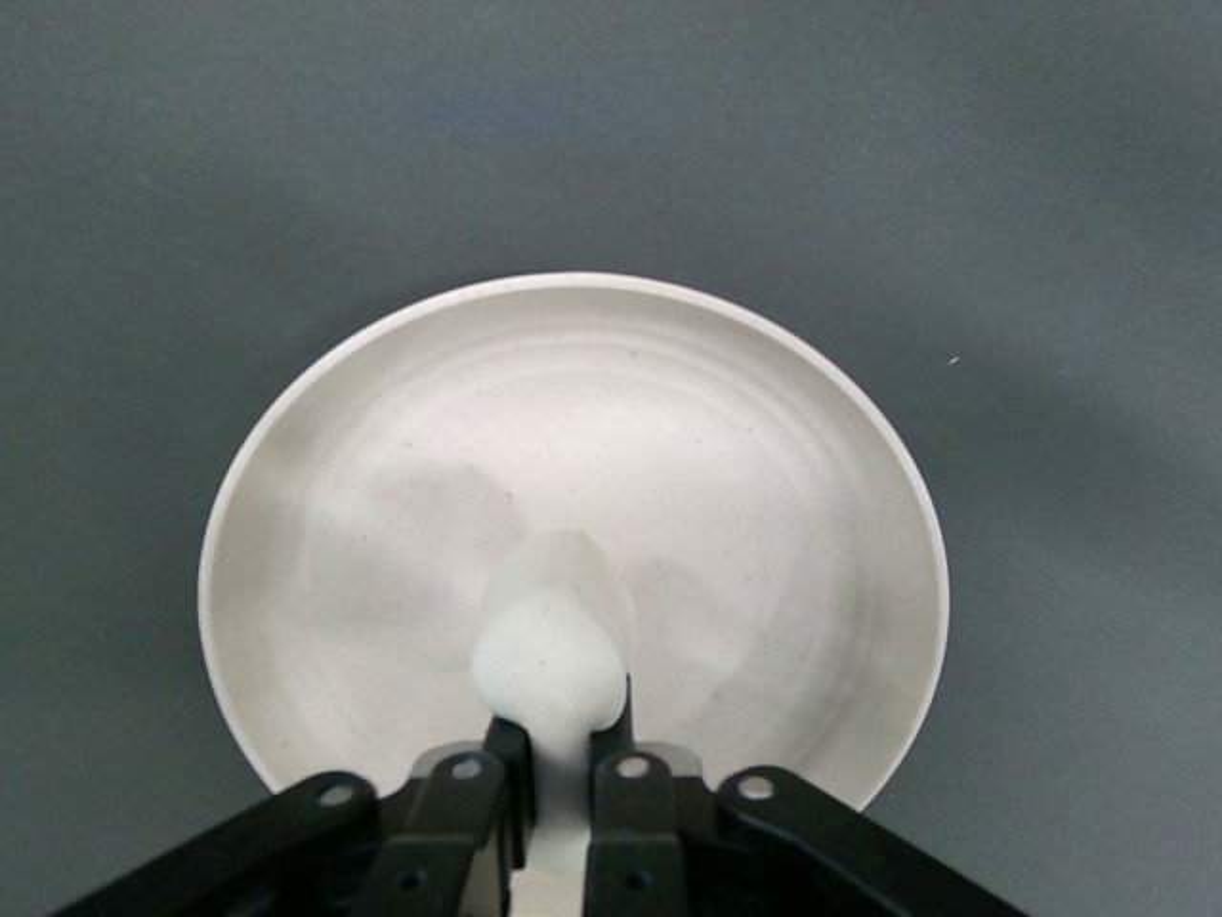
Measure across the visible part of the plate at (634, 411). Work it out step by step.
Real size: about 19.0 cm
Edge pixels: (209, 523), (941, 547)
Size in pixels = sqrt((941 - 209)^2 + (547 - 523)^2) = 732 px
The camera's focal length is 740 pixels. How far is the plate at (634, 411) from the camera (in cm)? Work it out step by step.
Distance = focal length * real size / size in pixels = 740 * 19.0 / 732 = 19.2 cm
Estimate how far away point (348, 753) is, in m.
0.217
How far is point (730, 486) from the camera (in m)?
0.209
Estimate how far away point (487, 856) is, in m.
0.101
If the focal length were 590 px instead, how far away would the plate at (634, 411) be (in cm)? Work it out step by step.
Distance = focal length * real size / size in pixels = 590 * 19.0 / 732 = 15.3 cm
